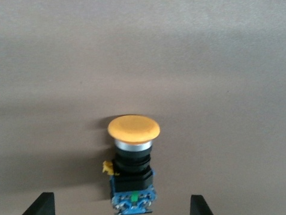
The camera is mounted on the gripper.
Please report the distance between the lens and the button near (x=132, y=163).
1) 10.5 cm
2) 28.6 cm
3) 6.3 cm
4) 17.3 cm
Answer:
4
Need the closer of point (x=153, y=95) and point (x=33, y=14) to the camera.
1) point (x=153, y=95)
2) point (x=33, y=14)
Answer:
2
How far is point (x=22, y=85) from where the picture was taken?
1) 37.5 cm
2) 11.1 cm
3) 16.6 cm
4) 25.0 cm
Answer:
3
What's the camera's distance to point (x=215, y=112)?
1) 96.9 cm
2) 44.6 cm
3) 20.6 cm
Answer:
3
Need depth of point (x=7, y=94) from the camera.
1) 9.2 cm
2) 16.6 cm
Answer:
2
